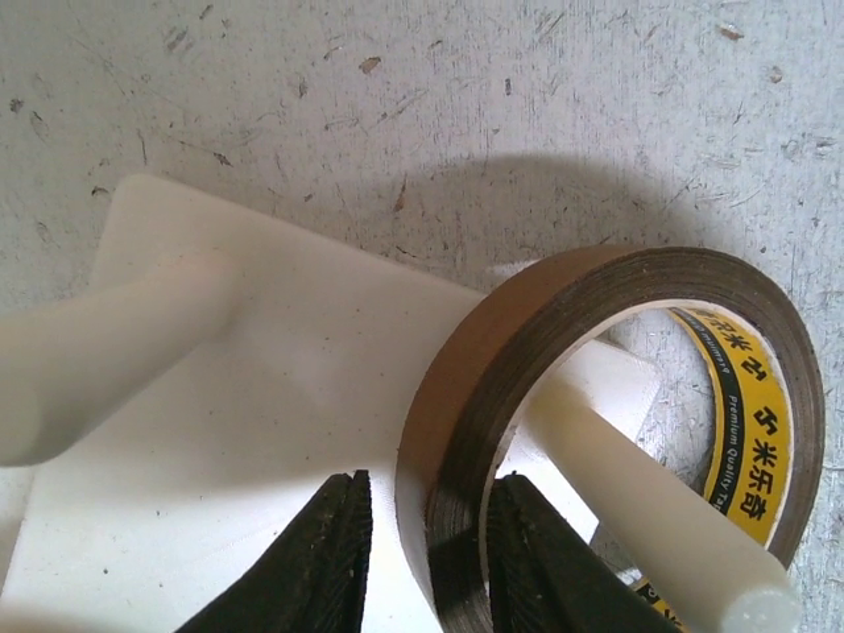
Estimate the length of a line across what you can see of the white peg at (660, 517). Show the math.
True size ~ 1.3 cm
Endpoints: (630, 554), (687, 487)
Size in pixels = sqrt((687 - 630)**2 + (554 - 487)**2) = 88 px
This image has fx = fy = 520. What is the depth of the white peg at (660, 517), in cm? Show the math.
Distance = focal length * true size / size in pixels = 520 * 1.3 / 88 = 7.7 cm
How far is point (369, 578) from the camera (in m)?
0.083
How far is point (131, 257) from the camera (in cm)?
9.6
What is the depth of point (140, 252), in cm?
9.7
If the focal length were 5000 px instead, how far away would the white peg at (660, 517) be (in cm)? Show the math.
Distance = focal length * true size / size in pixels = 5000 * 1.3 / 88 = 73.9 cm
